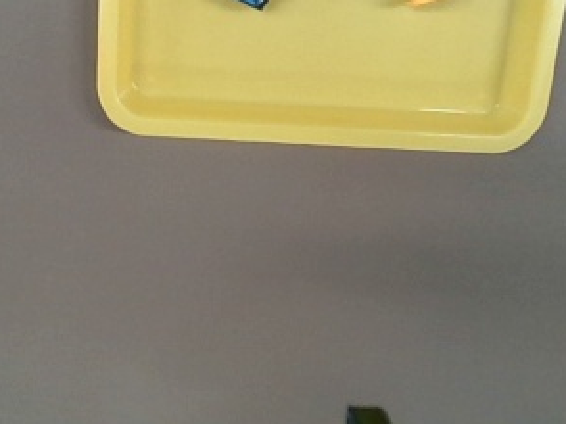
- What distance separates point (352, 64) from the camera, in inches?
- 22.7 in
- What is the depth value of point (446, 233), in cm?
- 62.9 cm
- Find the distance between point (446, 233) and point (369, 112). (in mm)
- 122 mm
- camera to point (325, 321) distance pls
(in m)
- 0.645 m
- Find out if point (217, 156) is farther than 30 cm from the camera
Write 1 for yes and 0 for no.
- 1
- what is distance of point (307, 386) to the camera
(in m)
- 0.664 m
